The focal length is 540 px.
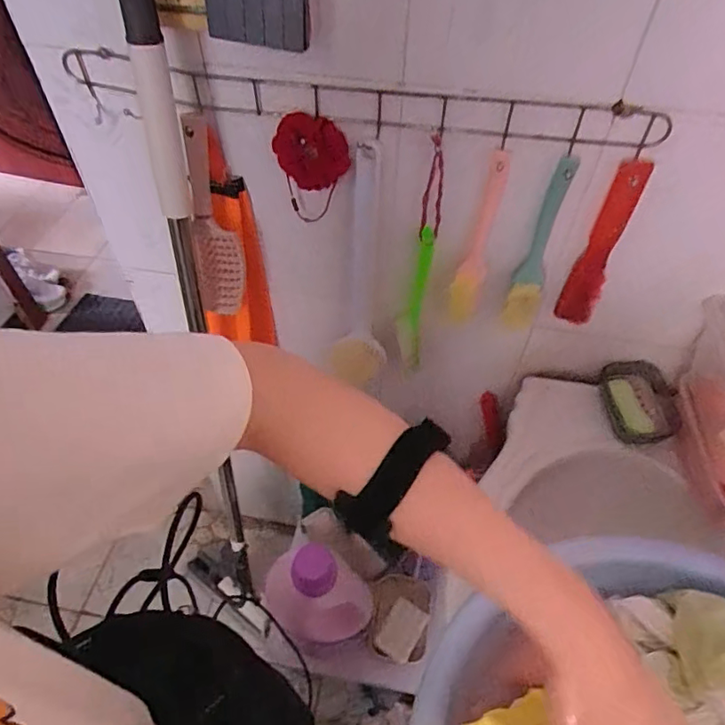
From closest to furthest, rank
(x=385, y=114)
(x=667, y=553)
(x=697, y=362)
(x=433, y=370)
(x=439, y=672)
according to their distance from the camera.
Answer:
(x=439, y=672) < (x=667, y=553) < (x=385, y=114) < (x=697, y=362) < (x=433, y=370)

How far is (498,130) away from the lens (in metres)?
0.508

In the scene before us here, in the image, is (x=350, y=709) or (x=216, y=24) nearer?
(x=216, y=24)

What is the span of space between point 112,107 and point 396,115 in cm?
30.6

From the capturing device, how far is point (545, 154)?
20.49 inches

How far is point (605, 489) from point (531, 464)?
0.100 meters

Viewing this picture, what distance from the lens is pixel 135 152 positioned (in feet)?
1.978

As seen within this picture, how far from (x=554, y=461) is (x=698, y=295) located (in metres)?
0.259

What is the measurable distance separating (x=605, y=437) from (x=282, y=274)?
469 millimetres

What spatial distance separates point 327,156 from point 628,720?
49.7 cm

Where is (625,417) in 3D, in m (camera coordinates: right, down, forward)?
(0.339, 0.070, 0.693)

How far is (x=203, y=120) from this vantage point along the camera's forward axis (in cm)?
54.1

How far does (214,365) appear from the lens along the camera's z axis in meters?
0.269

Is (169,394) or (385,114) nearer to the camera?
(169,394)

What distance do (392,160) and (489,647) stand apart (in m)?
0.461

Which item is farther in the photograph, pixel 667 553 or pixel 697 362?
pixel 697 362

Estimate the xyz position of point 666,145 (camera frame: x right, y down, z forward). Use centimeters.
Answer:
(28.2, -20.1, 49.9)

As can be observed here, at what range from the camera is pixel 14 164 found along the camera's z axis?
1.834 meters

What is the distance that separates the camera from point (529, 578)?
0.919 feet

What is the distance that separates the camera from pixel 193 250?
62.1 centimetres

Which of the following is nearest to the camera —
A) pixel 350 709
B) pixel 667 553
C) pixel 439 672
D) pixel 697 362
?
pixel 439 672

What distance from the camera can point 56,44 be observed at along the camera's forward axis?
547mm

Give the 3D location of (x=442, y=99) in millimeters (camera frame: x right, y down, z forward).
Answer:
(73, -240, 490)
